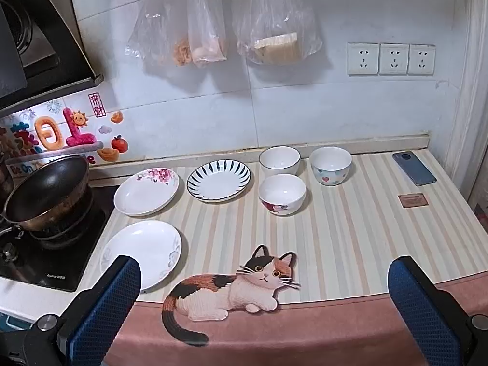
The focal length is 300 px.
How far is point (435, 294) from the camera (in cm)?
8.3
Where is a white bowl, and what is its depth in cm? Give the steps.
Location: (281, 194)
Endpoints: (258, 194), (305, 194)
Size in pixels = 305 - 258 = 47 px
True size ≈ 10.8 cm
Depth = focal length * true size / size in pixels = 300 * 10.8 / 47 = 68.9 cm
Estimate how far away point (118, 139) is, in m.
0.81
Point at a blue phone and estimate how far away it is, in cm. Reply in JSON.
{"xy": [410, 163], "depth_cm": 77.0}
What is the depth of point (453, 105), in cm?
74.9
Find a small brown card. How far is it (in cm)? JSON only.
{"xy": [410, 201], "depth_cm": 66.3}
